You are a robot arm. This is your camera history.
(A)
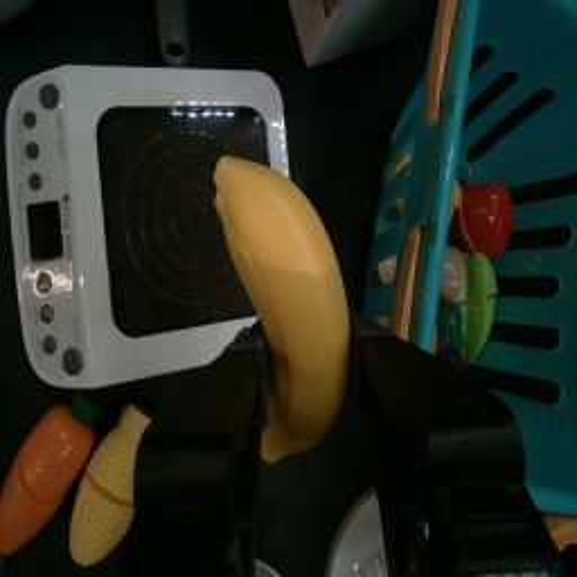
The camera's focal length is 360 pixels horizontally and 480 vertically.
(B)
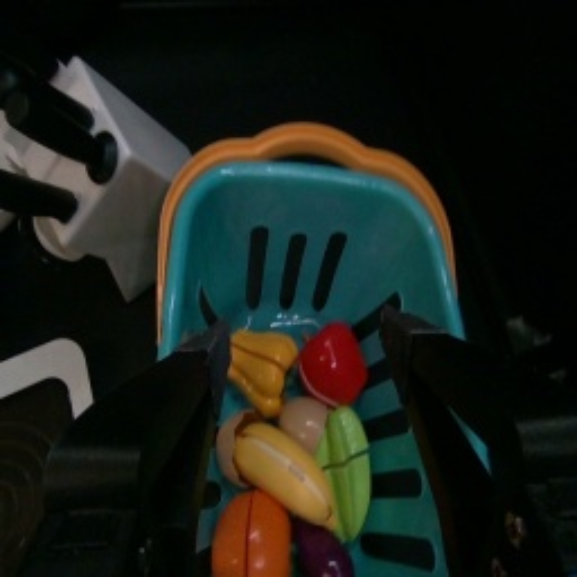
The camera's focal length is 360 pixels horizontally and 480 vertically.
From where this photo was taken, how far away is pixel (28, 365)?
About 255 mm.
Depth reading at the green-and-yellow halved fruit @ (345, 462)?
About 247 mm.
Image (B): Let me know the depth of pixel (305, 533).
About 232 mm.
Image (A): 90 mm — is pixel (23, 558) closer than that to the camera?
No.
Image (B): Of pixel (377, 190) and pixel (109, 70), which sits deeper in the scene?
Pixel (109, 70).
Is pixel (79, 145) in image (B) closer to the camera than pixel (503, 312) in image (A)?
Yes.
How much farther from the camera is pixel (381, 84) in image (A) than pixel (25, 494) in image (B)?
82 mm.
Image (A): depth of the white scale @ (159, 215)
About 239 mm.
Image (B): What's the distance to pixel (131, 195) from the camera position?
About 231 mm.
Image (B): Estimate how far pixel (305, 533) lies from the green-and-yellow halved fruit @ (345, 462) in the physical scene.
About 44 mm.
